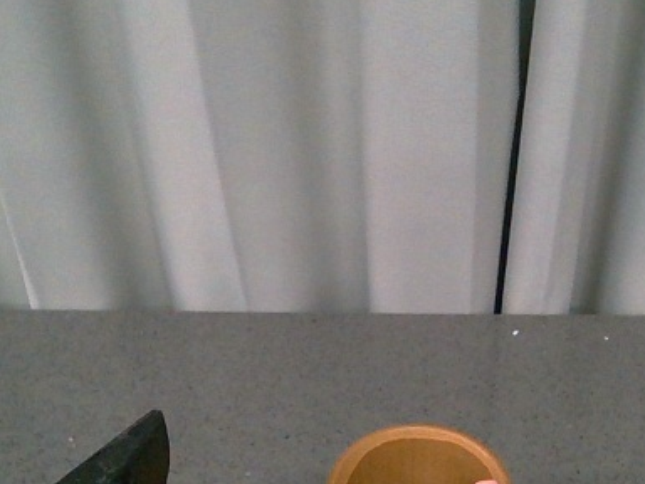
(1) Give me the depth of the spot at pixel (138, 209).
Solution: It's 66.7 cm away.
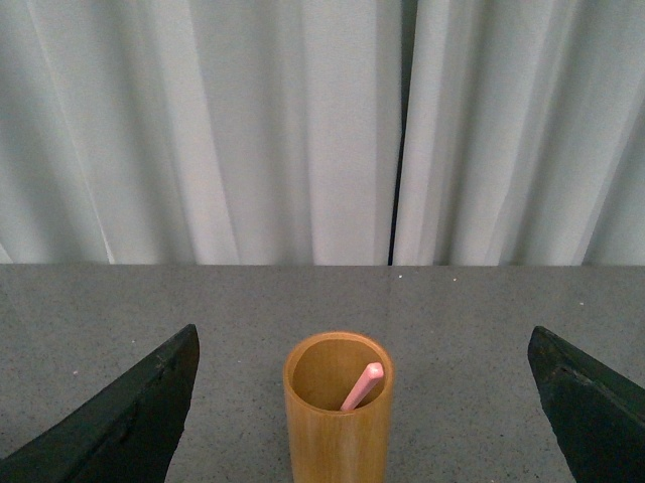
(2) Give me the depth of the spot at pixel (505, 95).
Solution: It's 52.2 cm away.
